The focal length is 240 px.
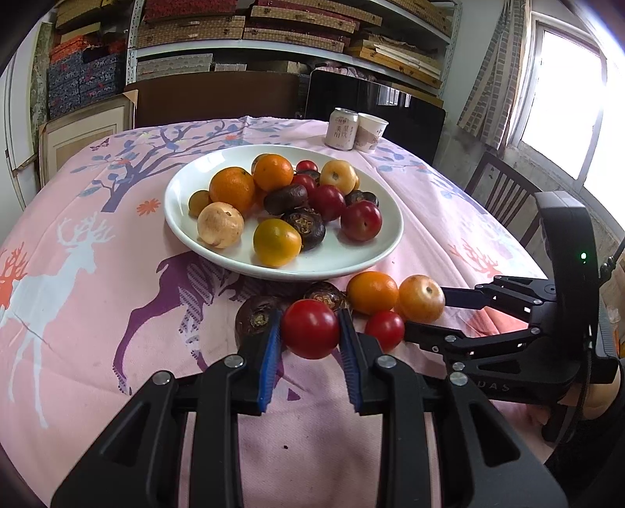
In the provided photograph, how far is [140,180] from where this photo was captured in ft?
0.908

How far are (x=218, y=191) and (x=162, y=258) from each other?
8.0 centimetres

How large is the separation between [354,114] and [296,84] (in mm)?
819

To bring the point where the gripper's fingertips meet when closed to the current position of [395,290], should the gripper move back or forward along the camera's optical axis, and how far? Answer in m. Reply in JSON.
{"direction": "forward", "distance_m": 0.046}

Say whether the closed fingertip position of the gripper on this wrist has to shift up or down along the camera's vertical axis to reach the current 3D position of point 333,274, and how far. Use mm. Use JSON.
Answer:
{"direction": "up", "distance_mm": 23}

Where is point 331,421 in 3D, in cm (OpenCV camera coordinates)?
(1.4, 9.9, 12.0)

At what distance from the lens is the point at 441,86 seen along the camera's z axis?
1.211 m

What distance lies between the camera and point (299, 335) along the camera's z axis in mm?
105

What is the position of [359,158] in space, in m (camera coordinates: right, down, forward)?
(0.106, -0.205, 0.463)

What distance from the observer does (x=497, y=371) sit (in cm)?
9.2

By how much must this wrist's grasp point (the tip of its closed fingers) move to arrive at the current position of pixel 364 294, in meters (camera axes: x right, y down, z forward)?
(0.041, -0.008, 0.040)

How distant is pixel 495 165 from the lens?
27.02 inches

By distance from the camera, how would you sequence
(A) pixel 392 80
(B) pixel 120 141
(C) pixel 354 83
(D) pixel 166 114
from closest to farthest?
(B) pixel 120 141
(D) pixel 166 114
(C) pixel 354 83
(A) pixel 392 80

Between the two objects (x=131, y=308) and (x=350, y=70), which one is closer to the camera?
(x=131, y=308)

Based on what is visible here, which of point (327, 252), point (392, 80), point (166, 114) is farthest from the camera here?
point (392, 80)

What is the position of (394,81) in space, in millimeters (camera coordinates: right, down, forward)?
(550, -1133, 1172)

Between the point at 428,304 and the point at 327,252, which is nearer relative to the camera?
the point at 428,304

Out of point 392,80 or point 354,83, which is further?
point 392,80

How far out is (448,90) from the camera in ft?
3.938

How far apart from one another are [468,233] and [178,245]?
39.4 cm

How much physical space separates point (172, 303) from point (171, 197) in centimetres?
10.6

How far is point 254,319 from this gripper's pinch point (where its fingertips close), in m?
0.039

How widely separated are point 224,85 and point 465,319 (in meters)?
1.258

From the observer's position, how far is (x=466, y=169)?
1.299m

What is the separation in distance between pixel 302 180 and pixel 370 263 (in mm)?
127

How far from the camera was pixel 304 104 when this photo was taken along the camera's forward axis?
109.4 cm

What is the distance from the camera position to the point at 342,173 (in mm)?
255
